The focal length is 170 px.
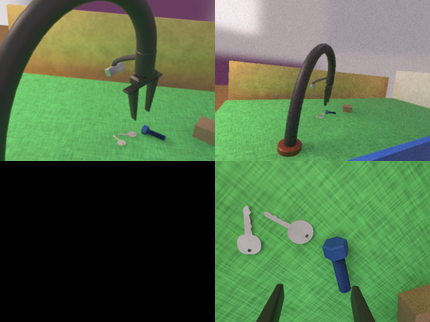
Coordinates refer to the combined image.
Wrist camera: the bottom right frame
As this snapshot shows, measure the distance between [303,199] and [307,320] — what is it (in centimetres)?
18.0

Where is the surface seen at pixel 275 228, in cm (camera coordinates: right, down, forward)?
(-4.9, -1.3, 18.3)

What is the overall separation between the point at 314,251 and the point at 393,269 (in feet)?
0.40

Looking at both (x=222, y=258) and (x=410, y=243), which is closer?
(x=222, y=258)

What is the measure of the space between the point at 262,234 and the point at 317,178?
81 mm

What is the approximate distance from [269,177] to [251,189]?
0.02m

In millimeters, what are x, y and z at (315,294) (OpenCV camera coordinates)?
(-10, 74, 237)

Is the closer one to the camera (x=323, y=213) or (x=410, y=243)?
(x=323, y=213)

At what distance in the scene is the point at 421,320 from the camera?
241mm

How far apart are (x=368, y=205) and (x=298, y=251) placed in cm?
9.5

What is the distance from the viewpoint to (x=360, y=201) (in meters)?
0.19

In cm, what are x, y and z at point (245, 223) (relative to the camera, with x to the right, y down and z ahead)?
(-7.6, -1.8, 17.2)

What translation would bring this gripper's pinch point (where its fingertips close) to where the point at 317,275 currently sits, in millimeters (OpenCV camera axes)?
(-2, 7, 92)

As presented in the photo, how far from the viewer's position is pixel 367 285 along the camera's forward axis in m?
0.25

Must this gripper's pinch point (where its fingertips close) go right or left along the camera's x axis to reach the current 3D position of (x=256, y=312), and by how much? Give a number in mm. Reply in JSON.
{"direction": "left", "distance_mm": 84}

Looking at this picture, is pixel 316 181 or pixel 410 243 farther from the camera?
pixel 410 243

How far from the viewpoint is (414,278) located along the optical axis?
0.26 meters

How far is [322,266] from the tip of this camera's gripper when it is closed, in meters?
0.09

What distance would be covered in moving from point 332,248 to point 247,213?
0.09 m

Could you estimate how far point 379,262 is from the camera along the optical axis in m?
0.23

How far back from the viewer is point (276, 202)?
17.1 cm

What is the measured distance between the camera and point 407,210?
206 millimetres

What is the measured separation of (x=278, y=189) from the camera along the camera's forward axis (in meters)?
0.17

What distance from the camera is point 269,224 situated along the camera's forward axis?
180 mm
